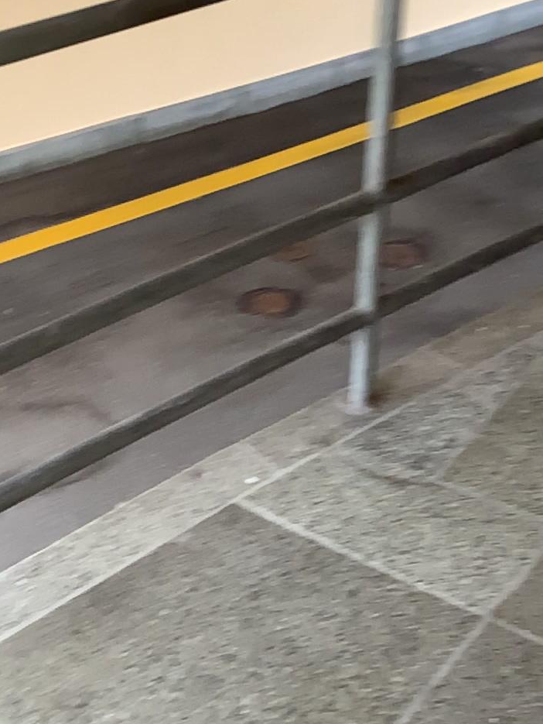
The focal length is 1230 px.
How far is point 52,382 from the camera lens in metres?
4.28

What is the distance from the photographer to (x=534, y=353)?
9.13 feet

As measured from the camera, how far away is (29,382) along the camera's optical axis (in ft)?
14.2

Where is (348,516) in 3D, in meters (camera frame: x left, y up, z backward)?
(-0.14, -0.29, -2.27)

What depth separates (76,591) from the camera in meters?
2.10

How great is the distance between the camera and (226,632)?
2.01 metres

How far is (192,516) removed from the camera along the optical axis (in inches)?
89.8

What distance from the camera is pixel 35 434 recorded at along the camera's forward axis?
156 inches

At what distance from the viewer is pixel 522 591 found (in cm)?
210

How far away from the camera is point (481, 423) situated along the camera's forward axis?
2.54 meters
